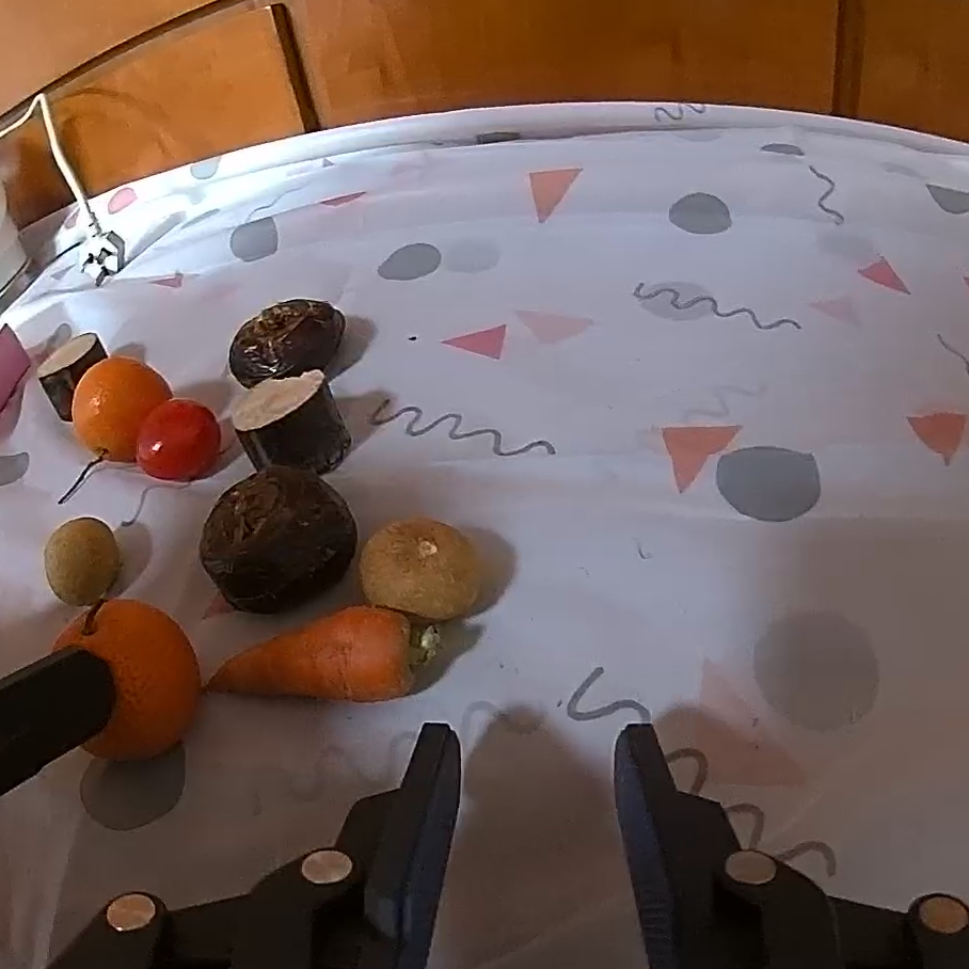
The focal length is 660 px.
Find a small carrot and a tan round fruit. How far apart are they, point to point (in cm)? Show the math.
Small carrot: pixel (356, 652), depth ≈ 13.6 cm
Tan round fruit: pixel (416, 566), depth ≈ 14.6 cm
Offset across the image ≈ 2.2 cm
Depth offset = 14.6 - 13.6 = 1.0 cm
Total distance = √(offset across the image² + depth offset²) = √(2.2² + 1.0²) = 2.4 cm
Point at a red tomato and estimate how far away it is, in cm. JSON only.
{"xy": [178, 441], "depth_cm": 19.4}
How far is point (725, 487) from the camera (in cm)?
17.9
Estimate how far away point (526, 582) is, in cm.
16.5
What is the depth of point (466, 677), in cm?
14.9
